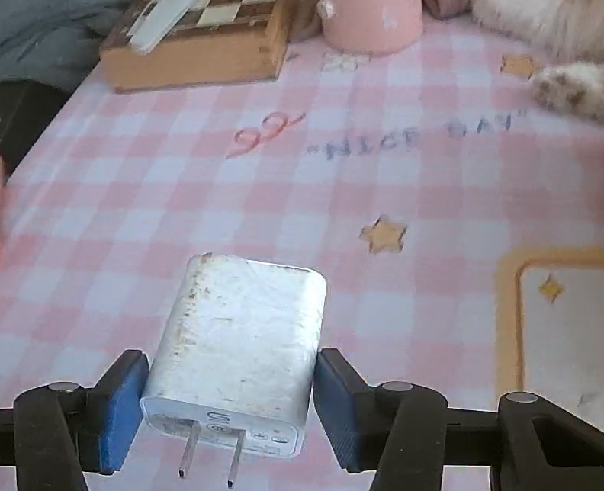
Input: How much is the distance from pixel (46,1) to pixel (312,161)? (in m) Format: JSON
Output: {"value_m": 0.324}
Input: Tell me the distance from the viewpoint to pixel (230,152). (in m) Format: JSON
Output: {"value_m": 0.386}
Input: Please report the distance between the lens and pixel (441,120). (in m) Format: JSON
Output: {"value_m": 0.377}
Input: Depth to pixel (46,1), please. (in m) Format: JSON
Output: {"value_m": 0.473}
